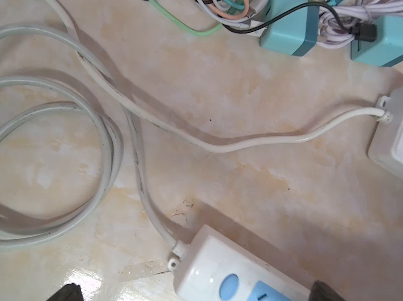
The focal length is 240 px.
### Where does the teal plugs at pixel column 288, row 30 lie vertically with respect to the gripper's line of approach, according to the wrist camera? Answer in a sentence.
The gripper's vertical error to the teal plugs at pixel column 288, row 30, expressed in its own frame, is 3.6 inches up.

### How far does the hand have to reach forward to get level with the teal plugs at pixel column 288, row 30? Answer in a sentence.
To be level with the teal plugs at pixel column 288, row 30, the gripper must still advance 6.8 inches.

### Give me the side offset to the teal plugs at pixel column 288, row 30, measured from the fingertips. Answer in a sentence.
To line the gripper up with the teal plugs at pixel column 288, row 30, it needs to move 3.4 inches to the right.

